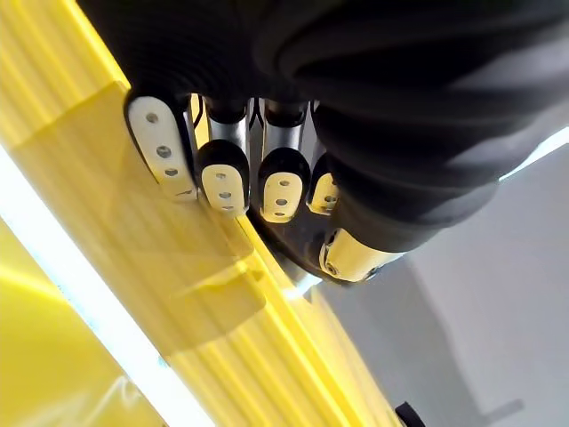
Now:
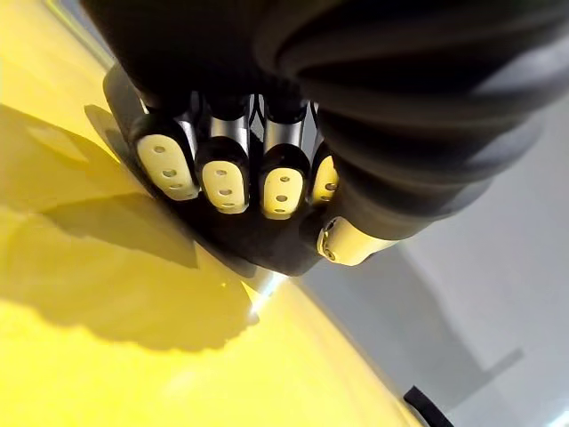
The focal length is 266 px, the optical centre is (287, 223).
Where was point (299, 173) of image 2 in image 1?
moved
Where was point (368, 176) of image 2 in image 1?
on the gripper
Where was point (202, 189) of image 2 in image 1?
on the gripper
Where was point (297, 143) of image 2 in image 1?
on the gripper
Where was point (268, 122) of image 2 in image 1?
on the gripper
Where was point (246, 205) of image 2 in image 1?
on the gripper
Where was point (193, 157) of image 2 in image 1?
on the gripper
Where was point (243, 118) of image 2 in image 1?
on the gripper
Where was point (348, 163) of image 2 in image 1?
on the gripper
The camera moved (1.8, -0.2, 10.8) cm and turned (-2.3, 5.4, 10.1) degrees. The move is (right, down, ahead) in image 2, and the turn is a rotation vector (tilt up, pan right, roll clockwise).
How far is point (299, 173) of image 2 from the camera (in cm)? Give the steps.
Same point in image 1: it moved, so can't triangulate
Estimated depth ≈ 9.0 cm
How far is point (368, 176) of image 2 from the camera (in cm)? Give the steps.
Same point in image 1: it moves with the camera, so can't triangulate
Estimated depth ≈ 7.2 cm
